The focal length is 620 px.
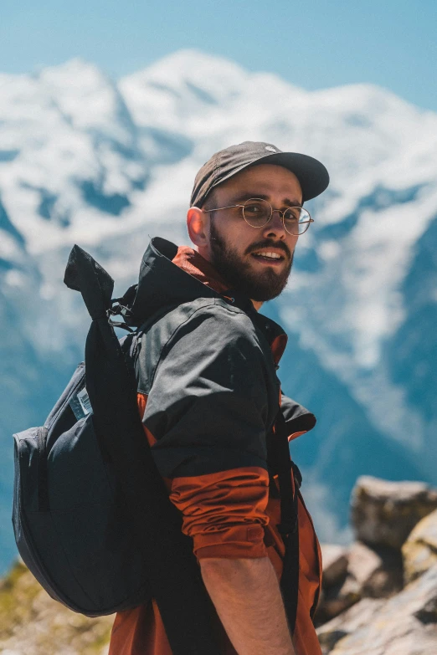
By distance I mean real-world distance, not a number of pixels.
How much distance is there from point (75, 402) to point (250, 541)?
1.73 feet

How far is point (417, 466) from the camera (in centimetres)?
4022

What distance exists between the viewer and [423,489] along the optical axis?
6969 millimetres

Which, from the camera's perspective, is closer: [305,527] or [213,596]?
[213,596]

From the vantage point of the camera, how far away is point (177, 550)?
4.27 ft

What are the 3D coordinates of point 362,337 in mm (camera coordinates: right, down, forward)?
(9641, 675, 41312)

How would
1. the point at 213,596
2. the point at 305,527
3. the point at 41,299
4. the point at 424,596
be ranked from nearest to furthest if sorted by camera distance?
the point at 213,596, the point at 305,527, the point at 424,596, the point at 41,299

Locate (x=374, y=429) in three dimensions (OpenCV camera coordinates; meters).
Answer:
(10.25, 6.71, 40.41)

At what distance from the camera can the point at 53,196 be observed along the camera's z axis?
42.5 meters

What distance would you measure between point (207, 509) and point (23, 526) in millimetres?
428

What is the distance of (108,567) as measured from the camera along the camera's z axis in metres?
1.29

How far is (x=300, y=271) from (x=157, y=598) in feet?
144

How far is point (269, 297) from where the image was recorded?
1.75 m

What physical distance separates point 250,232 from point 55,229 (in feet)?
139

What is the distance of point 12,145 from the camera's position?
144ft

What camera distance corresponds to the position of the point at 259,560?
1.21 metres

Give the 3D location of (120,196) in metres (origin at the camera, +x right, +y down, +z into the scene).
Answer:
(-7.17, -9.58, 44.84)

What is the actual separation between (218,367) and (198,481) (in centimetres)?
22

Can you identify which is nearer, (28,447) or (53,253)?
(28,447)

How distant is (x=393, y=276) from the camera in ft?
133

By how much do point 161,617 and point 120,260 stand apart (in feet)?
130

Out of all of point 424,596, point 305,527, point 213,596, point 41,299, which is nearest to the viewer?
point 213,596

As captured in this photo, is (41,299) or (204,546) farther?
(41,299)
